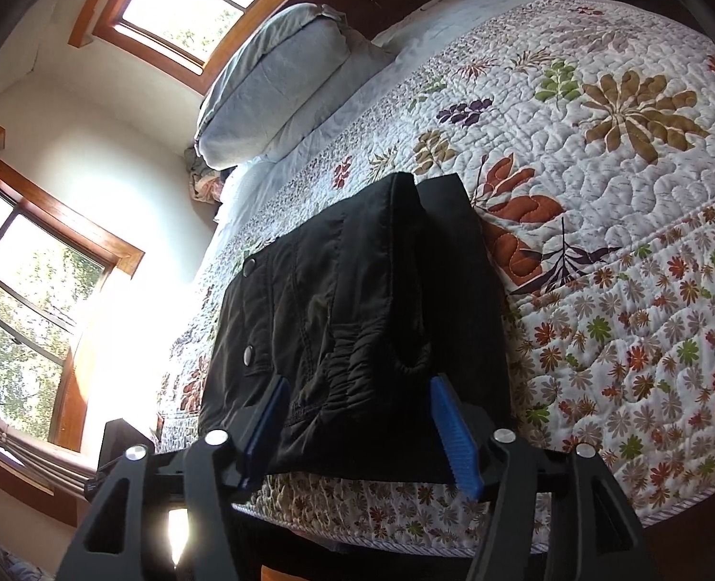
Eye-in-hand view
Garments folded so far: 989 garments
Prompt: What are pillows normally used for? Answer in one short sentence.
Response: They support a person's head while resting or sleeping.

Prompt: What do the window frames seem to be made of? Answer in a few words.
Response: Brown wood

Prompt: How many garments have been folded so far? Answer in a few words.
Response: 989 garments

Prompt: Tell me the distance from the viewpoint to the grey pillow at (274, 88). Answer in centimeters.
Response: 77.0

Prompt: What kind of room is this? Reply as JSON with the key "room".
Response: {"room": "bedroom"}

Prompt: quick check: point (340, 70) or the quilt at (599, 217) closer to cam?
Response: quilt at (599, 217)

